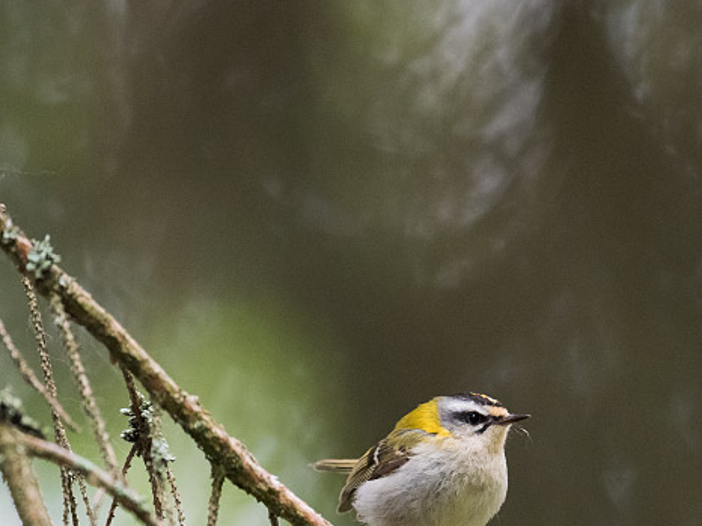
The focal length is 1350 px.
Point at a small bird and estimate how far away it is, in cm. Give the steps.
Pixel: (433, 470)
Endpoints: (341, 511), (529, 416)
Apparent size = sqrt((529 - 341)^2 + (511 - 416)^2) = 211 px
True size ≈ 6.7 cm
Depth = focal length * true size / apparent size = 1350 * 6.7 / 211 = 42.9 cm
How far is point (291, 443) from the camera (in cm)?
39.4
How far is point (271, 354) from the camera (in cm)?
38.8
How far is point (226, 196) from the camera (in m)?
0.396
